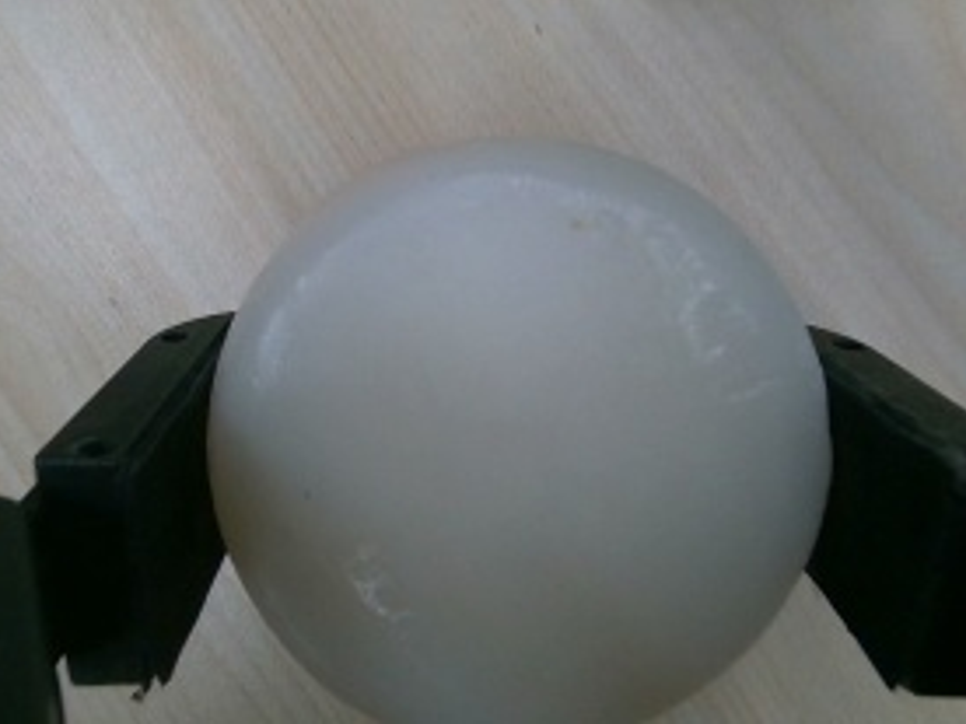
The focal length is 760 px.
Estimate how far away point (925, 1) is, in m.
0.134
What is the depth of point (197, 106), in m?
0.139
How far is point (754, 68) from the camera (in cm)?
13.6
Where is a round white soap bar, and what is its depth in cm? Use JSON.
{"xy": [519, 452], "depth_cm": 7.0}
